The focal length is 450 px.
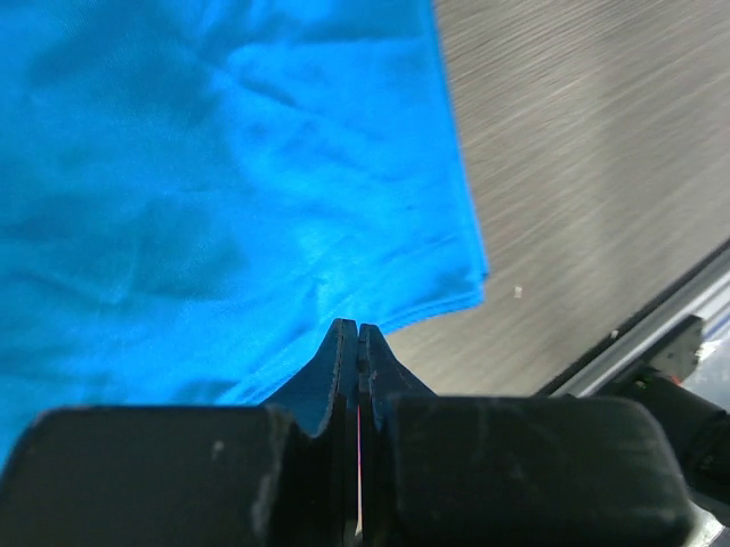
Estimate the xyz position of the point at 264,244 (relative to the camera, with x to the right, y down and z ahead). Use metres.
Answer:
(-0.042, -0.013, 0.183)

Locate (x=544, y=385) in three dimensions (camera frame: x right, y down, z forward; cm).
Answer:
(13.3, 8.2, 33.2)

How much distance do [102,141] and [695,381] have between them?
56.4cm

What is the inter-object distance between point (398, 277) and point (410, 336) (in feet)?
0.135

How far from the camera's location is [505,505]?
0.096 ft

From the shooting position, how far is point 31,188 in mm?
139

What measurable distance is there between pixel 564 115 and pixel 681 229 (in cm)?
18.4

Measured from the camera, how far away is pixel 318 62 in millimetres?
167

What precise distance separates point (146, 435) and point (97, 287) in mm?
149

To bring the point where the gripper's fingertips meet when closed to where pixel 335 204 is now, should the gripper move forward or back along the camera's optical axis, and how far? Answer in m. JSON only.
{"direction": "forward", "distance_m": 0.043}

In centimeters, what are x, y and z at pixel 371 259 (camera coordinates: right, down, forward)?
(0.2, -0.8, 21.2)

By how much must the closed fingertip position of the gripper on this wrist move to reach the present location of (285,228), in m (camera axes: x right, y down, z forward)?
(-0.030, -0.038, 0.036)

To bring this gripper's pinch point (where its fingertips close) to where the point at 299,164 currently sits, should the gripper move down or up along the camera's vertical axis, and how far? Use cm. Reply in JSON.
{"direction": "up", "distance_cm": 6.3}

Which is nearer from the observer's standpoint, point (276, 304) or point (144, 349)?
point (144, 349)

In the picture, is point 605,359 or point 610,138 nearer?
point 610,138

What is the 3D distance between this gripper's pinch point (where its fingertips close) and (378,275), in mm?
71

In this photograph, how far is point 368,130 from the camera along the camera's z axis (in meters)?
0.188

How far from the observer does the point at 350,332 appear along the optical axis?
0.440 feet

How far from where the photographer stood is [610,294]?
0.333 m

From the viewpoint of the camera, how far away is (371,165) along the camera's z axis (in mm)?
193

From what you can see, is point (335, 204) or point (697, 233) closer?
point (335, 204)

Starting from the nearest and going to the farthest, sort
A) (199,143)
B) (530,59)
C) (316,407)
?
(316,407) → (199,143) → (530,59)

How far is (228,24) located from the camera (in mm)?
149

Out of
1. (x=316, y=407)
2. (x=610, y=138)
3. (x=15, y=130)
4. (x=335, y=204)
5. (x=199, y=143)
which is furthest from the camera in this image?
(x=610, y=138)

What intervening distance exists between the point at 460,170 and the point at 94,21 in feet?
0.509

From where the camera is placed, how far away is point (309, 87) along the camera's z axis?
0.169m

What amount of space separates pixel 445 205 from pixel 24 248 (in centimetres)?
16.9
